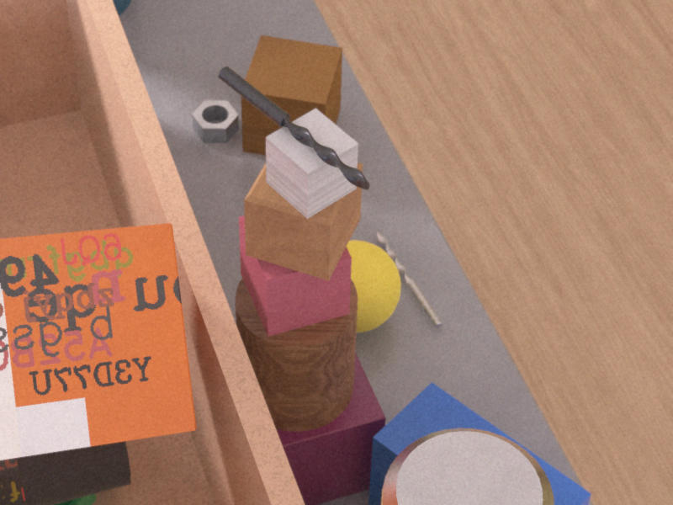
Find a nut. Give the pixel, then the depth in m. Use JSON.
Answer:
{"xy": [215, 114], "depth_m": 0.790}

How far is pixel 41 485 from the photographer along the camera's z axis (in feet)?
1.96

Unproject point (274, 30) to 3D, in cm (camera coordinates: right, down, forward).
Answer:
(-3.2, -11.4, 83.8)

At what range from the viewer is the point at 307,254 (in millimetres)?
547

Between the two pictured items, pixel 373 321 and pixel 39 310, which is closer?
pixel 39 310

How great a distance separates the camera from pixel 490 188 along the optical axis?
176.4 centimetres

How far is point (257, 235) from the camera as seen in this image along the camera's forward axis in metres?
0.55

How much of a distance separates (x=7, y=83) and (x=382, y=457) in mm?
277

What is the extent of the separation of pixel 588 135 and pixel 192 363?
1.27 meters

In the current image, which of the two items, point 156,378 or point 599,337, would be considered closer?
point 156,378

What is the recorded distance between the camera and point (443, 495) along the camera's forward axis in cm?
49.6

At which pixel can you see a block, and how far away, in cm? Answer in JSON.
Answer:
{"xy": [290, 85], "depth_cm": 75.2}

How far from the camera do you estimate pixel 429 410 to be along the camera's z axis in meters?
0.62

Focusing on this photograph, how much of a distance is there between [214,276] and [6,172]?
0.23 meters

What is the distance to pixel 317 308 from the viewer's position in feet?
1.89

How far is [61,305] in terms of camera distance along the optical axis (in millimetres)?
520

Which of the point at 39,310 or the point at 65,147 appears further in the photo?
the point at 65,147

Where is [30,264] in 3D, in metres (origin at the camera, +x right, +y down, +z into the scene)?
(-0.097, 0.004, 0.516)

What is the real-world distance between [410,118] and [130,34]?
1019mm
